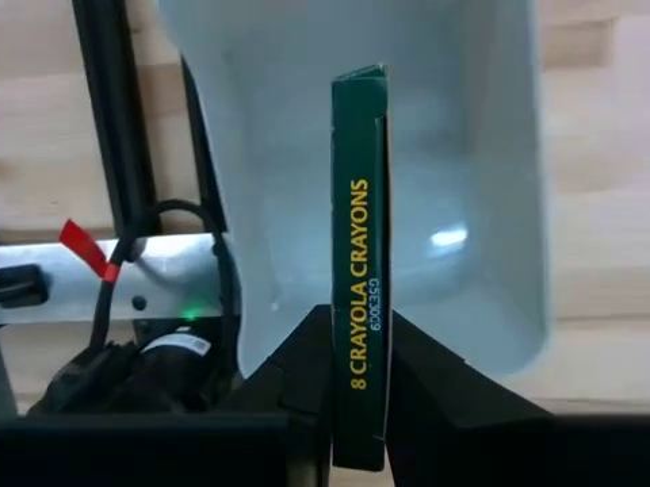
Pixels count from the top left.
The camera is separated from the crayon box at column 360, row 257 by 77 millimeters.
The camera is separated from the open white bin at column 470, row 163 by 246 millimeters.
The camera is separated from pixel column 308, row 175 by 256 millimeters.
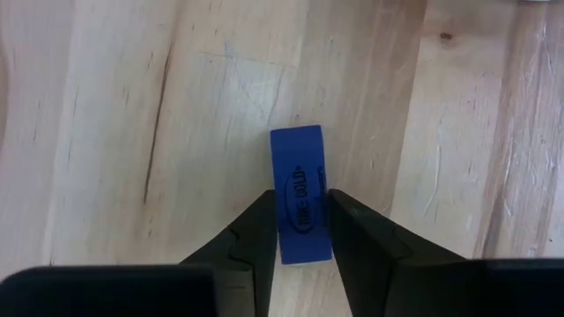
The camera is separated from the wooden tabletop at column 106, row 114 by 109 millimeters.
The camera is separated from pixel column 333, row 125 by 106 millimeters.
The camera is separated from pixel column 540, row 73 by 102 millimeters.
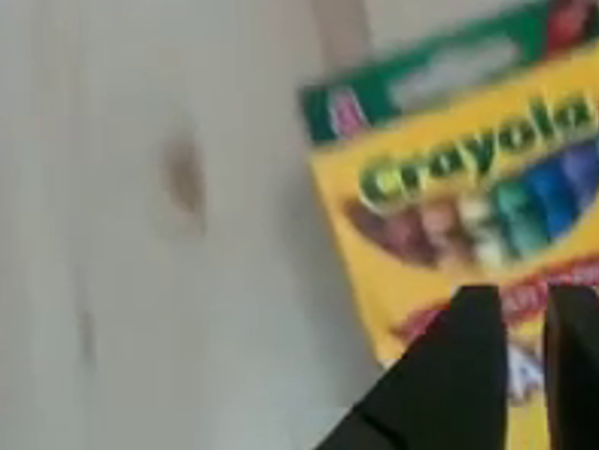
The camera is separated from pixel column 564, row 180 by 198 millimeters.
The camera is separated from pixel column 22, row 372 by 232 millimeters.
The camera is separated from pixel column 345, row 308 by 216 millimeters.
